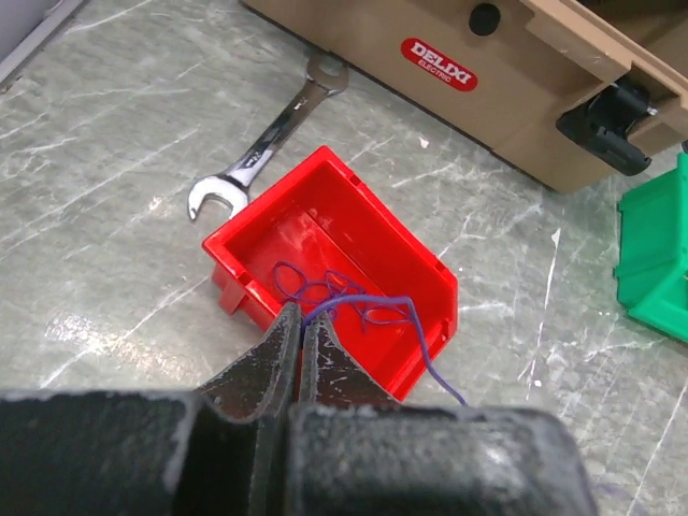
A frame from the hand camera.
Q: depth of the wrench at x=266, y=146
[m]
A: Approximately 0.408 m.
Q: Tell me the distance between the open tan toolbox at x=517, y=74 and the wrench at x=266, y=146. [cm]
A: Approximately 22.8 cm.
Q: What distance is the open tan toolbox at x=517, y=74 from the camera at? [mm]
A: Approximately 407 mm.
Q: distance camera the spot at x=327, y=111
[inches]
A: Approximately 17.7 in.
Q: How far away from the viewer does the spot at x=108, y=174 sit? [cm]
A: Approximately 35.3 cm.
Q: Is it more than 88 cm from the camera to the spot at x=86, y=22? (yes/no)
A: No.
